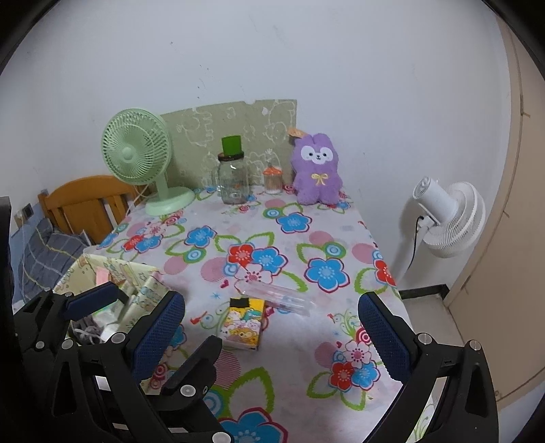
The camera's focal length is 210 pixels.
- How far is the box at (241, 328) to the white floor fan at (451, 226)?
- 66.5 cm
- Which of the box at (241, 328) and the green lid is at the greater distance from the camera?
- The green lid
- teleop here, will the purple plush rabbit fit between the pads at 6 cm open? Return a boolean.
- False
